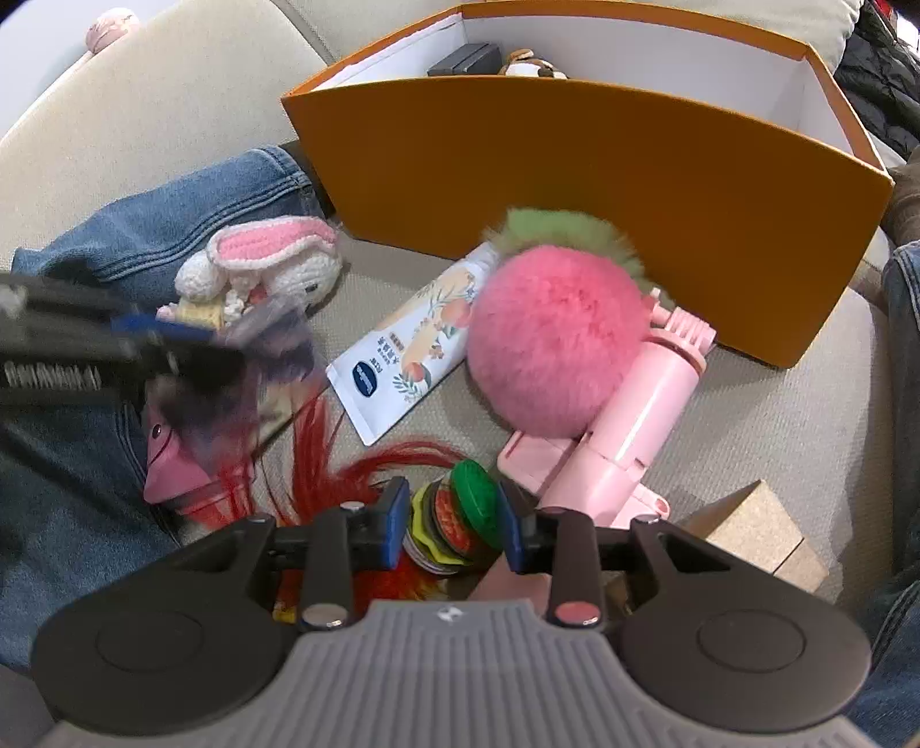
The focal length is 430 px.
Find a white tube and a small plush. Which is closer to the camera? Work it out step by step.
White tube: pixel (417, 346), depth ~ 22.9 cm
Small plush: pixel (560, 317), depth ~ 15.6 cm
Comparison: 15.6 < 22.9
Answer: small plush
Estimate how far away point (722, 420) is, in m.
0.182
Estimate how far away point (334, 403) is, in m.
0.243
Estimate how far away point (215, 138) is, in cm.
32.4
